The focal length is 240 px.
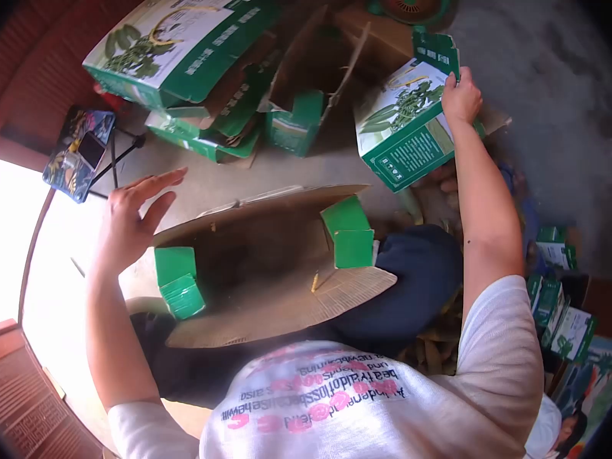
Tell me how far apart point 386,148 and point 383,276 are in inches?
10.22

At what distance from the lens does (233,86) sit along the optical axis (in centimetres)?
46.8

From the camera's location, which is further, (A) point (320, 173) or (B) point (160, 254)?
(A) point (320, 173)

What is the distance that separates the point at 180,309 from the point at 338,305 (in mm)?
249

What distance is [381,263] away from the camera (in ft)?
1.264

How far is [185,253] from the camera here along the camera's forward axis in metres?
0.345

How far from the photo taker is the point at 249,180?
727mm

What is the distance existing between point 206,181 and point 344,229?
50.4 cm

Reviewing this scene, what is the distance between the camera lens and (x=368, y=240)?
391 mm

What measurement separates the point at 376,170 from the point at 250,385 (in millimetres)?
462

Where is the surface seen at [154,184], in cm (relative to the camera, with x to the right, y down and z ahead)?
(-15.6, -4.7, 20.3)

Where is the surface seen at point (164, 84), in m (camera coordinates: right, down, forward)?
(-0.246, -0.254, 0.300)

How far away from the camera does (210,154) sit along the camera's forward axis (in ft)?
1.958

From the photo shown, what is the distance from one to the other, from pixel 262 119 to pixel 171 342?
59.9 cm

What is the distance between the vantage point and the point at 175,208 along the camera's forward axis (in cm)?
67.4

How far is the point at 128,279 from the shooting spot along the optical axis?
612 millimetres

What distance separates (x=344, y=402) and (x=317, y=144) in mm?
727

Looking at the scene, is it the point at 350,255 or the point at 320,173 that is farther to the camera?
the point at 320,173

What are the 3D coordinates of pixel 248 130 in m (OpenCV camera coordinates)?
(-0.155, -0.271, 0.591)

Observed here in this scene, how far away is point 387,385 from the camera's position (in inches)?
7.88
